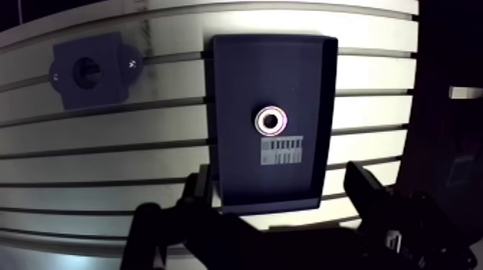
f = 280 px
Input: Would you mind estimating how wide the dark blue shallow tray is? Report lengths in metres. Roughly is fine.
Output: 0.14 m.
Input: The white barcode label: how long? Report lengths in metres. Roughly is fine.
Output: 0.05 m.
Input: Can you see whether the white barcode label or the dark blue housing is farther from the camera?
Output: The white barcode label.
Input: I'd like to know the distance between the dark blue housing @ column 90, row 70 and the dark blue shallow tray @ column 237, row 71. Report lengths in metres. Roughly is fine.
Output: 0.16 m.
